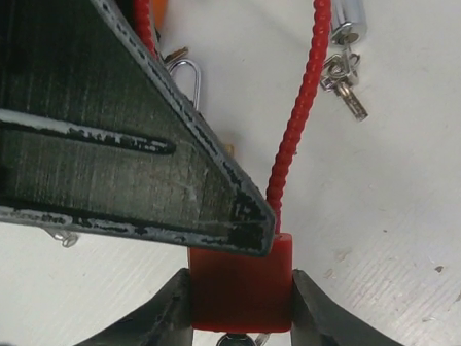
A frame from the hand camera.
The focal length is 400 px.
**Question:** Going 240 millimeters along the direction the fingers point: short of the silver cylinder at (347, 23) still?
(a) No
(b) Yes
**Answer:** a

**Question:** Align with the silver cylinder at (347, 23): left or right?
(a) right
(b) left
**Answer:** a

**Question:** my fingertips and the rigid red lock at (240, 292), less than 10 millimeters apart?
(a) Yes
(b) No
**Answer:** b

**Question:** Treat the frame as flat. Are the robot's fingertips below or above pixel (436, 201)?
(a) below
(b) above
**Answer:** a

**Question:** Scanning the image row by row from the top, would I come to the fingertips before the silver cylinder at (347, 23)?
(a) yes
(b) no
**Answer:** b

